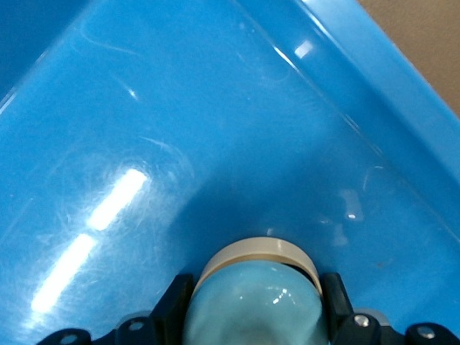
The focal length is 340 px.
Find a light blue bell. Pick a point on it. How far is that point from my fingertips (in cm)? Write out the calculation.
Where the fingertips would meet: pixel (257, 287), depth ≈ 16.4 cm
Light blue bell: pixel (255, 312), depth ≈ 12.0 cm
Forward = object depth - fingertip depth = 12.0 - 16.4 = -4.4 cm
Right of the fingertips ≈ 0.2 cm
Down from the fingertips ≈ -0.7 cm
Straight-line distance = √(forward² + right² + down²) = √((-4.4)² + 0.2² + (-0.7)²) = 4.5 cm
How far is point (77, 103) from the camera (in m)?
0.136
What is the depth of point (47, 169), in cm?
14.0
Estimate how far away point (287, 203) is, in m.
0.146
